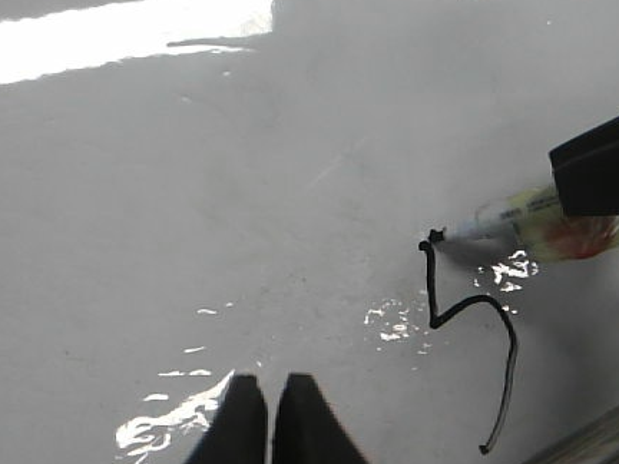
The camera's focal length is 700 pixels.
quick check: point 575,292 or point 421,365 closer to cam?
point 421,365
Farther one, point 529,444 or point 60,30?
Point 529,444 is the farther one.
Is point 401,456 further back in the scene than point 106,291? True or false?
True
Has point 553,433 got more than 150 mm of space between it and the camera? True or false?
True
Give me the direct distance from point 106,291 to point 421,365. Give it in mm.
It's about 138 mm.
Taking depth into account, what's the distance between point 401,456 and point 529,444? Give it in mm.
About 70 mm.
